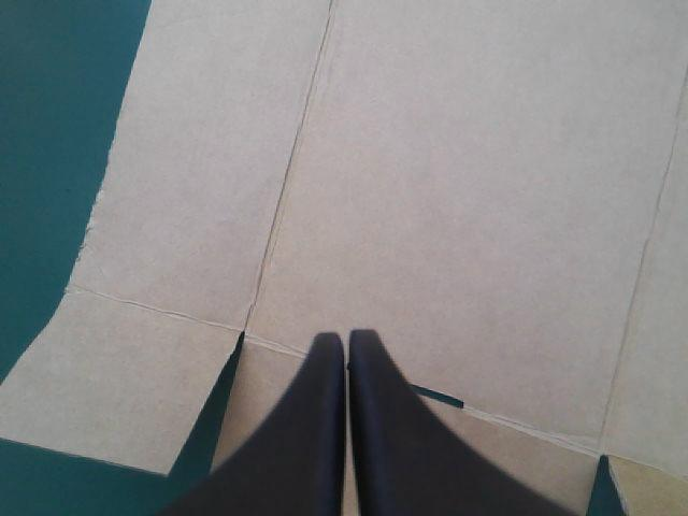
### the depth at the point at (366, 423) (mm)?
81 mm

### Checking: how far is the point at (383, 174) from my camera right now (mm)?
278 mm

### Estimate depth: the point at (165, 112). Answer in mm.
321 mm

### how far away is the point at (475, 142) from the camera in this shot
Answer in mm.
265 mm

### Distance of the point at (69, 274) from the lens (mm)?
327 mm

